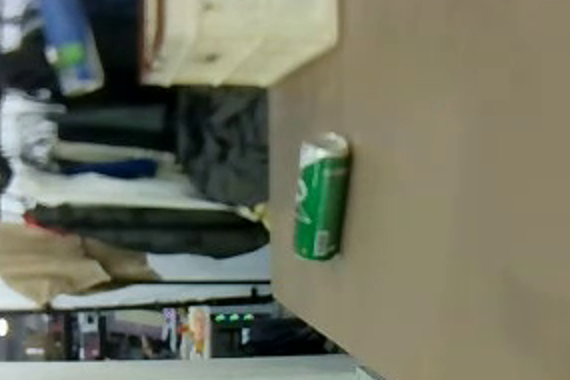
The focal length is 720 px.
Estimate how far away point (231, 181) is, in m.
2.009
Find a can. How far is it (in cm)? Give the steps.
Pixel: (327, 155)
Endpoints: (319, 259), (325, 135)
Size in pixels = sqrt((325 - 319)**2 + (259 - 135)**2) = 124 px
Physical size ~ 13.9 cm
Depth = focal length * physical size / size in pixels = 720 * 13.9 / 124 = 80.7 cm
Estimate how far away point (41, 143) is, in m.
2.026
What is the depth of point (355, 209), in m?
0.767
